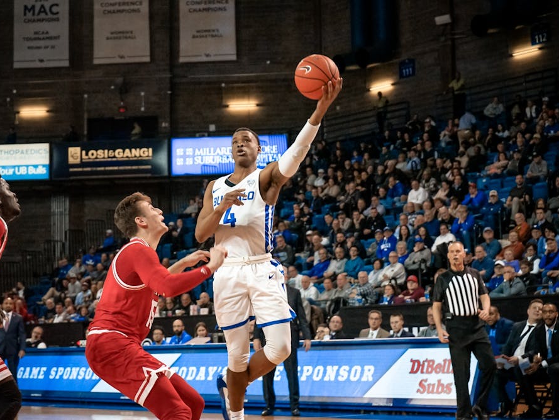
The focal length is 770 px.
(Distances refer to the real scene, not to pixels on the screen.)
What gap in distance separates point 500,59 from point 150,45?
40.4 ft

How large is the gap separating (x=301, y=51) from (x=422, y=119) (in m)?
5.75

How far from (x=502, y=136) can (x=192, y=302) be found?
8.31 meters

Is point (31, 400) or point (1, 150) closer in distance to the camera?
point (31, 400)

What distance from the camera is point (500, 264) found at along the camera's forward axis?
12.7m

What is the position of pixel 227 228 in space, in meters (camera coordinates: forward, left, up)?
(6.05, 0.41, -0.15)

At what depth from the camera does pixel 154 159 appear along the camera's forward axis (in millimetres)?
26297

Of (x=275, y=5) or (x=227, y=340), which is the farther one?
(x=275, y=5)

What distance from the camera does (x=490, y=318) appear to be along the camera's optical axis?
10.4 meters

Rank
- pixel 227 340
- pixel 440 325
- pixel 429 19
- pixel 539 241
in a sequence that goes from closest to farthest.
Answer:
pixel 227 340, pixel 440 325, pixel 539 241, pixel 429 19

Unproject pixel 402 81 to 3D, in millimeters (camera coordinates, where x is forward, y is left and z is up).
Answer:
(25956, -4128, 4319)

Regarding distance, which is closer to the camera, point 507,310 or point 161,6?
point 507,310

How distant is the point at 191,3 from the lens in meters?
27.7

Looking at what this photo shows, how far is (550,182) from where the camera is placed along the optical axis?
1537 centimetres

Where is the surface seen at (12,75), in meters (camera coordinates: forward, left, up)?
(28.46, 9.94, 4.98)

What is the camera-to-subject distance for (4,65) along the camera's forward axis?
93.3ft

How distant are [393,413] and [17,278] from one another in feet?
67.2

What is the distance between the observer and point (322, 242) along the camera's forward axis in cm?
1753

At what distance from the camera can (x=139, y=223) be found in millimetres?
5037

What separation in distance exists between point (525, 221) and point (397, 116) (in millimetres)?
11462

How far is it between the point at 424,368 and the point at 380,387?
0.70 metres

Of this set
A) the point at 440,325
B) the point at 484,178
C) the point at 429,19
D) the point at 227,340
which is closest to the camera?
the point at 227,340

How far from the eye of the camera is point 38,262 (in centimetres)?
2773
